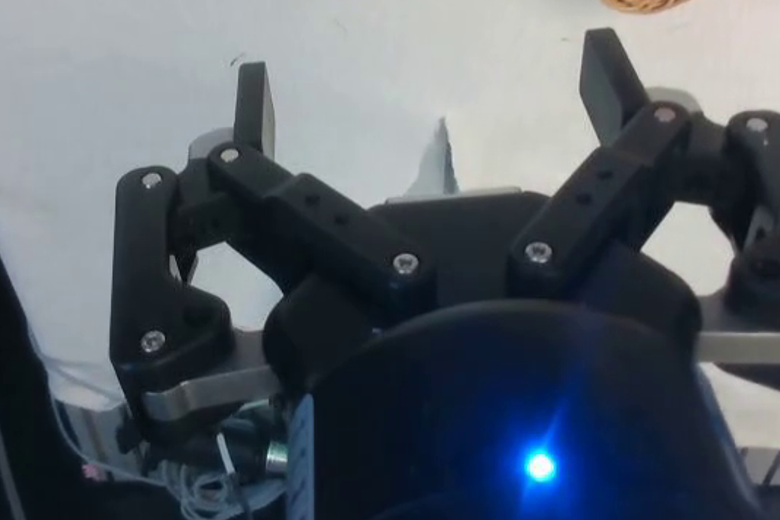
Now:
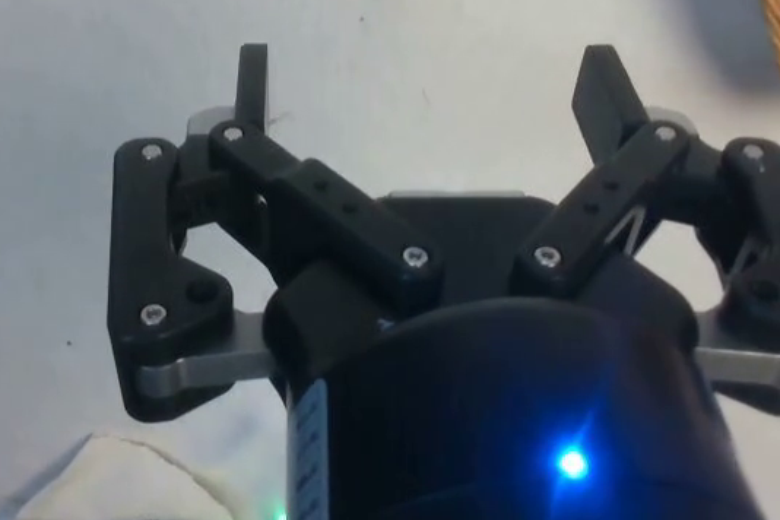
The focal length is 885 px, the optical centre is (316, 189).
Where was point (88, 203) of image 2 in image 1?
[123, 140]
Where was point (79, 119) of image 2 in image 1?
[102, 79]
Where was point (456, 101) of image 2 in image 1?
[367, 25]
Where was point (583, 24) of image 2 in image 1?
out of view
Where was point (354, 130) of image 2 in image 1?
[298, 58]
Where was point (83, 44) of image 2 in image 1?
[91, 26]
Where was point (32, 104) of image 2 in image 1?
[68, 73]
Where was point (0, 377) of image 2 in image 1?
[96, 277]
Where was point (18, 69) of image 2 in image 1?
[52, 50]
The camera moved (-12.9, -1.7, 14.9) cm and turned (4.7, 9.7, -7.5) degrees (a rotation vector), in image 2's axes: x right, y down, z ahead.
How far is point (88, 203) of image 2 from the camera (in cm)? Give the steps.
In image 1: (123, 140)
Lens distortion: small
Corrected for the turn = (123, 140) rotated by (-4.7, -9.7, 7.5) degrees = (-37, 176)
Shift in x = -37 - 88 = -125 px
Pixels from centre = -37 - 316 = -353 px
Depth = (focal length * move right - pixels from centre * move ahead) / shift = (885 * (-12.9) - (-353) * 14.9) / (-125) = (-11416.5 - (-5259.7)) / (-125) = -6156.8 / (-125) = 49.3 cm
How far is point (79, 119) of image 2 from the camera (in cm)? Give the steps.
In image 1: (102, 79)
Lens distortion: small
Corrected for the turn = (102, 79) rotated by (-4.7, -9.7, 7.5) degrees = (-49, 110)
Shift in x = -49 - 79 = -128 px
Pixels from centre = -49 - 316 = -365 px
Depth = (focal length * move right - pixels from centre * move ahead) / shift = (885 * (-12.9) - (-365) * 14.9) / (-128) = (-11416.5 - (-5438.5)) / (-128) = -5978 / (-128) = 46.7 cm
